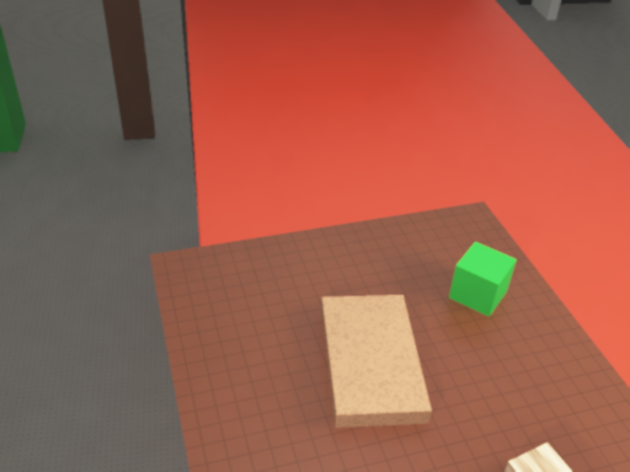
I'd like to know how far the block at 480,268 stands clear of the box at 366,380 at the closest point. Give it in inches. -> About 2.4 in.
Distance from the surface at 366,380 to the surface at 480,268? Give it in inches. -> About 7.5 in.
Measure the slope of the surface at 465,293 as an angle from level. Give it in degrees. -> About 90°.
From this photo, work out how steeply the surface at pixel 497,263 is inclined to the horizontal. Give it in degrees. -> About 0°.
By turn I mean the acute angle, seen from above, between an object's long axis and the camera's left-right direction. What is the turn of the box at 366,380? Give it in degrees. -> About 85°.
